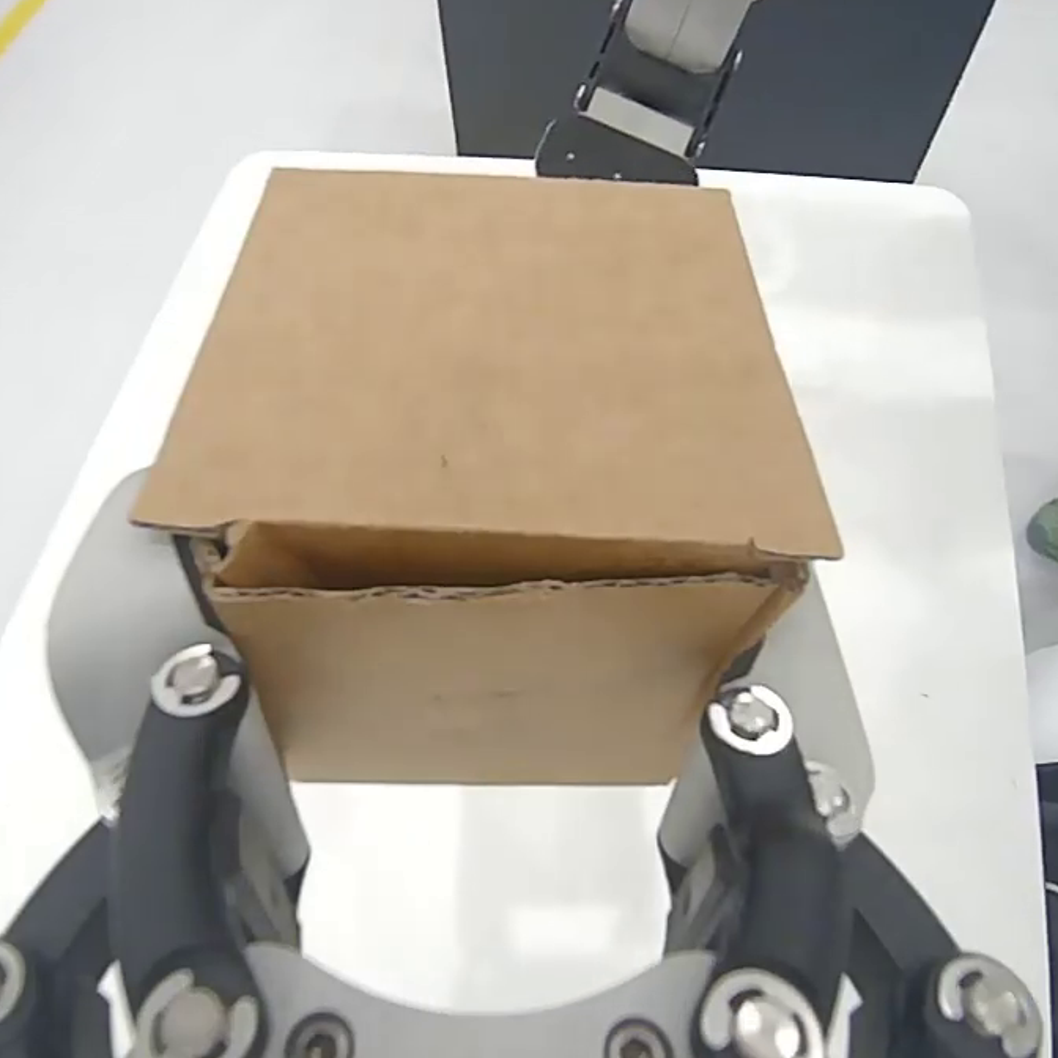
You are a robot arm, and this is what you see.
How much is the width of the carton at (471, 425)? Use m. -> It's about 0.082 m across.
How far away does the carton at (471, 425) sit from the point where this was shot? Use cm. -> About 9.6 cm from the camera.
